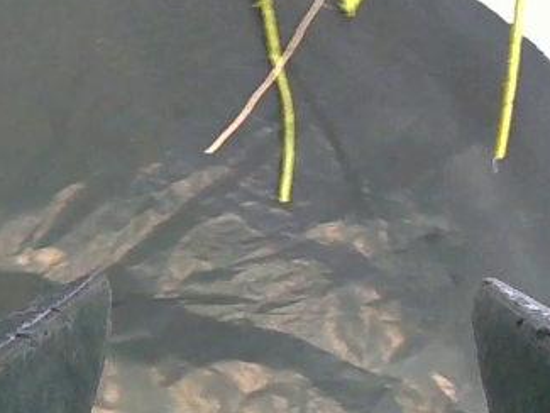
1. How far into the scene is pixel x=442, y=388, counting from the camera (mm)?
446 mm
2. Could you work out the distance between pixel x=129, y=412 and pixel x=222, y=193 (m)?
0.143 m
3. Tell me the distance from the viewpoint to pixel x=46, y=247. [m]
0.354 m
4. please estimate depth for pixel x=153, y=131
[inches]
16.1 in
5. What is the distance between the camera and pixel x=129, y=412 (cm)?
34.4 cm
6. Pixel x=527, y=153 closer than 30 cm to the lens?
nope
